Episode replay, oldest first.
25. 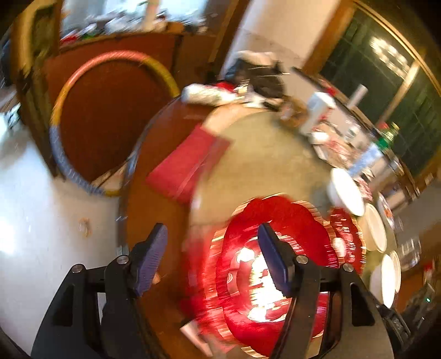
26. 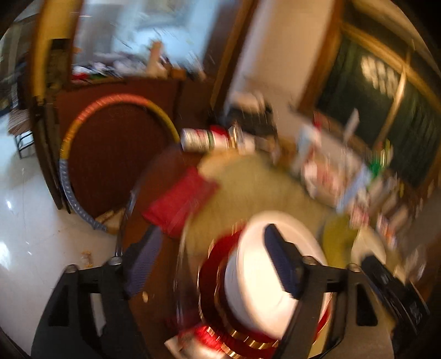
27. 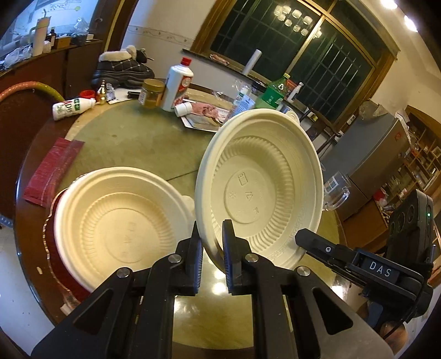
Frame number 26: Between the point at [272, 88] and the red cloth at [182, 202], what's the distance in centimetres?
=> About 171.9 cm apart.
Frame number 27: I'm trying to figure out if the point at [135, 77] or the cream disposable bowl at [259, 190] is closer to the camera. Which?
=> The cream disposable bowl at [259, 190] is closer.
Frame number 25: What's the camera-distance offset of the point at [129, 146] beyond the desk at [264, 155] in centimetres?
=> Approximately 74.9 cm.
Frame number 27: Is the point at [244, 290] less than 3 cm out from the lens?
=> No.
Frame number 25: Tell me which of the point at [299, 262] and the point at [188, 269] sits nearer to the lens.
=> The nearer one is the point at [299, 262].
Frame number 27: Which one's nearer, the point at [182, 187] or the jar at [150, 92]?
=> The point at [182, 187] is closest.
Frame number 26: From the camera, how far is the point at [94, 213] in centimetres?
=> The camera is 96.8 cm from the point at [94, 213].
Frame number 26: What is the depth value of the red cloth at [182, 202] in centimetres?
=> Somewhere near 31.9 cm.
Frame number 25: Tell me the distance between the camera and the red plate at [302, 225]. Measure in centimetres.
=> Depth: 22.0 cm.
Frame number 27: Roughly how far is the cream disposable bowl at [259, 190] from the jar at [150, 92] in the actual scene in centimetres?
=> Somewhere around 44.3 cm.
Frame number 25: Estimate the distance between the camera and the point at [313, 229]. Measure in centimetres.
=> It's roughly 21.7 cm from the lens.
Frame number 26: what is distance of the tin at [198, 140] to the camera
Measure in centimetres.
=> It's about 47.9 cm away.
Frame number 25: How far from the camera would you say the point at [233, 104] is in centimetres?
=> Close to 48.6 cm.
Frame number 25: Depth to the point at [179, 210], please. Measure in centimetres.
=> I'd say 24.6 cm.
